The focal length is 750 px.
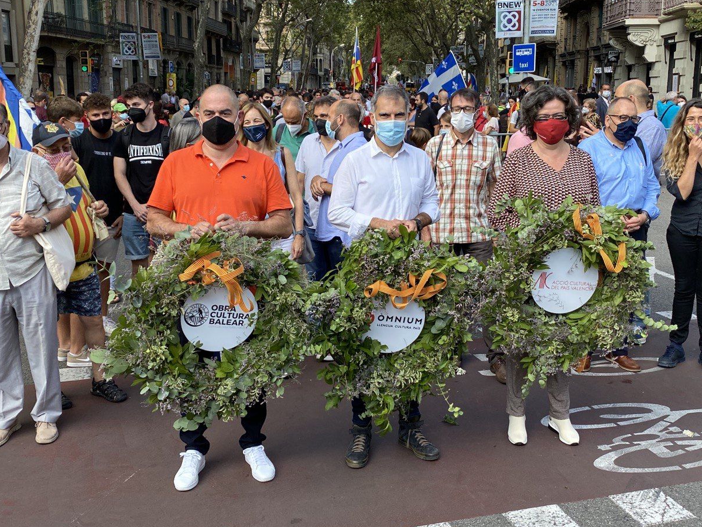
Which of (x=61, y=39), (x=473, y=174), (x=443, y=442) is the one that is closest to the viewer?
(x=443, y=442)

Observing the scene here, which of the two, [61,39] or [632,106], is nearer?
[632,106]

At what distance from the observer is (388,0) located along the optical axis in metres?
44.9

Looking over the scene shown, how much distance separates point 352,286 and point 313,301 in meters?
0.24

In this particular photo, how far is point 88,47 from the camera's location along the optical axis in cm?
4159

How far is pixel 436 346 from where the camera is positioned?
420 centimetres

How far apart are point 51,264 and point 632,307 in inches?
140

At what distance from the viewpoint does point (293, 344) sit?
13.1 feet

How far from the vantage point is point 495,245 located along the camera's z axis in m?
4.50

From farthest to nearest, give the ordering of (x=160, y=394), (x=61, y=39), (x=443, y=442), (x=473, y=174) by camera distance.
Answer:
(x=61, y=39)
(x=473, y=174)
(x=443, y=442)
(x=160, y=394)

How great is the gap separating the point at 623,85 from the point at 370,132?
10.8 ft

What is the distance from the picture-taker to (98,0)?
43.3 meters

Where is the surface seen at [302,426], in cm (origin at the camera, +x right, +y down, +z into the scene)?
(-33, 111, 517)

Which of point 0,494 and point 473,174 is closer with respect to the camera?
point 0,494

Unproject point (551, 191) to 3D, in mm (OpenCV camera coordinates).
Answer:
(1296, -461, 4852)

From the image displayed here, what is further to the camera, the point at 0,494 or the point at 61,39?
the point at 61,39

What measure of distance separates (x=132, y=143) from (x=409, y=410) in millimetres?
3772

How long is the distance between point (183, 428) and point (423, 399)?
83.8 inches

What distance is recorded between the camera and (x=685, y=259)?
6065mm

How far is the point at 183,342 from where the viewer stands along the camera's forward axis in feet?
13.4

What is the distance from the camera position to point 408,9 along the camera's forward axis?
45.9 metres

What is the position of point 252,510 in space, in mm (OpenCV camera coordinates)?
(-532, 1327, 4059)

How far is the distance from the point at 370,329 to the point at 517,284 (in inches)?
36.6
